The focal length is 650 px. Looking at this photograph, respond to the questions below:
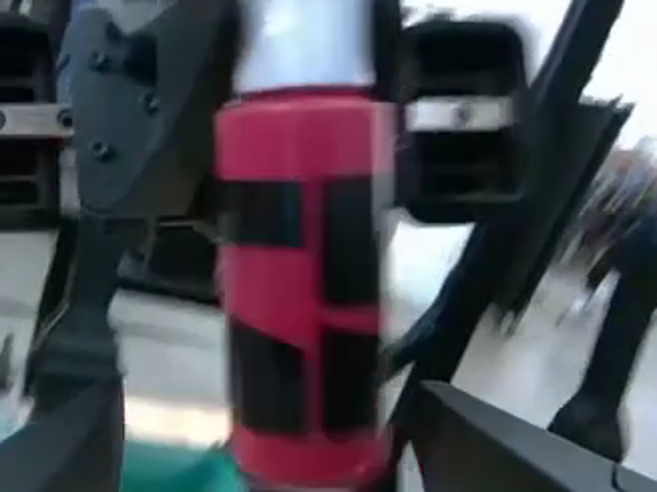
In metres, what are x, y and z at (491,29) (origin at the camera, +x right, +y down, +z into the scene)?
(0.049, -0.067, 0.220)

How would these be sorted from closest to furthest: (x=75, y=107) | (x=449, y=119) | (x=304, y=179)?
(x=304, y=179) → (x=75, y=107) → (x=449, y=119)

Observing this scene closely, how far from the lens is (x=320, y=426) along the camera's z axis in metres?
0.129

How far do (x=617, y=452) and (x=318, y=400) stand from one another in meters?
0.792

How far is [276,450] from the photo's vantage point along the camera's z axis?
13.0 centimetres

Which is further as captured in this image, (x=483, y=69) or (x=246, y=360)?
(x=483, y=69)

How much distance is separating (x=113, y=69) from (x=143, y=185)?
0.036 m

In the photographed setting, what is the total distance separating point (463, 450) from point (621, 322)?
77.1cm

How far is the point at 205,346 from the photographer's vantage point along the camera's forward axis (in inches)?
116.84

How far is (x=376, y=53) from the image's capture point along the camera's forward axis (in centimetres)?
13.0

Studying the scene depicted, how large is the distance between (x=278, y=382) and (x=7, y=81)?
0.427 feet

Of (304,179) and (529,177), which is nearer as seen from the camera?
(304,179)

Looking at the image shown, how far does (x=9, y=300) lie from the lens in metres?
2.765

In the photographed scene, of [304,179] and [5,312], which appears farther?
[5,312]

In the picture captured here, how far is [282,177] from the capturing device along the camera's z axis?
120 mm

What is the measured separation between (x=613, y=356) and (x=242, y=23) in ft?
2.545

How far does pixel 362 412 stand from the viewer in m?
0.130

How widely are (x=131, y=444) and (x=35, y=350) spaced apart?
0.141 metres

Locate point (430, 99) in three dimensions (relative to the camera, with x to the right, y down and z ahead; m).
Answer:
(0.031, -0.047, 0.221)

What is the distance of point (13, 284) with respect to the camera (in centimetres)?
293.6

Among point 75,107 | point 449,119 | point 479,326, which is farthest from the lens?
point 479,326

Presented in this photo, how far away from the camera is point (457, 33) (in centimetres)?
21.9

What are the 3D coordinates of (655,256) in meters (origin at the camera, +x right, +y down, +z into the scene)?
(0.348, 0.013, 0.773)
